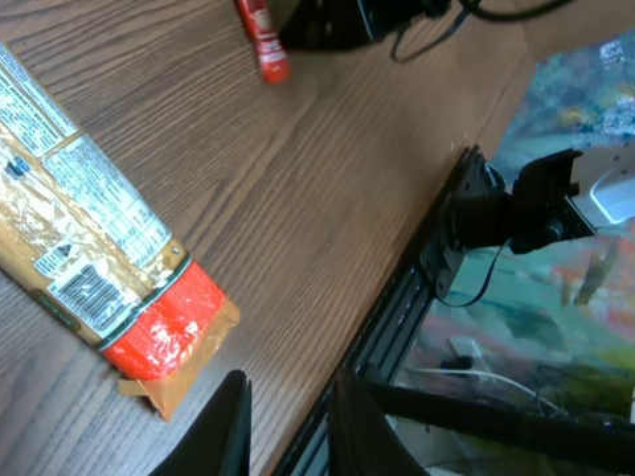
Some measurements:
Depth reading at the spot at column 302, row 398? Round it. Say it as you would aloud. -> Thirty-eight centimetres.
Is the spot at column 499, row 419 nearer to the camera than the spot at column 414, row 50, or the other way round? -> The spot at column 499, row 419.
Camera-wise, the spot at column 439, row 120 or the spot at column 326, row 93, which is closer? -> The spot at column 326, row 93.
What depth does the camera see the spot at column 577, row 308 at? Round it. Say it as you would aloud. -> One hundred twenty-five centimetres.
